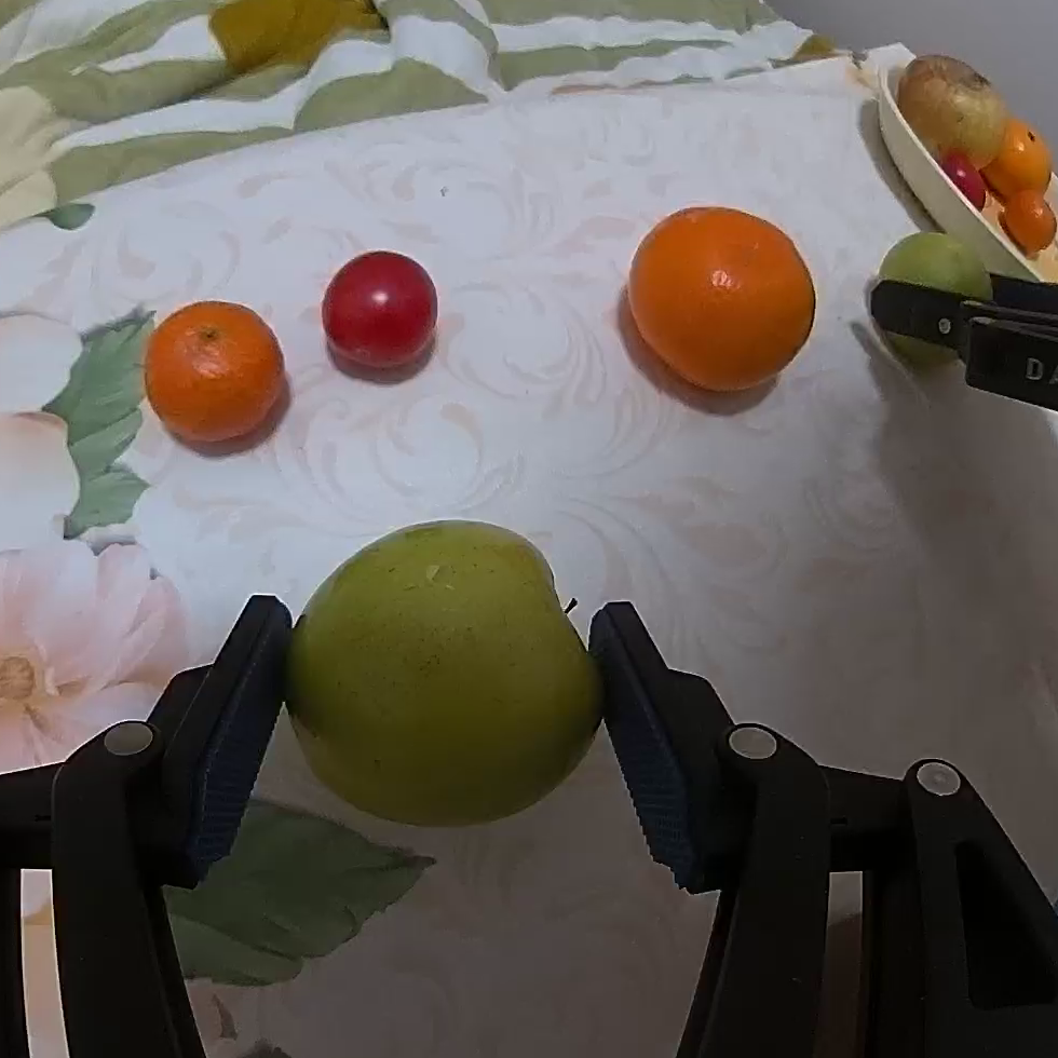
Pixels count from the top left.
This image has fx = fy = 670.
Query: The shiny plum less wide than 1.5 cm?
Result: nope
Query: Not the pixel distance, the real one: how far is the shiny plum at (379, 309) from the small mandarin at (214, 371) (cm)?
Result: Roughly 4.5 cm in a straight line.
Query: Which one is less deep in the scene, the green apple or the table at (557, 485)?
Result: The green apple is the nearer one.
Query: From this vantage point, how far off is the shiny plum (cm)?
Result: Roughly 16.7 cm from the viewpoint.
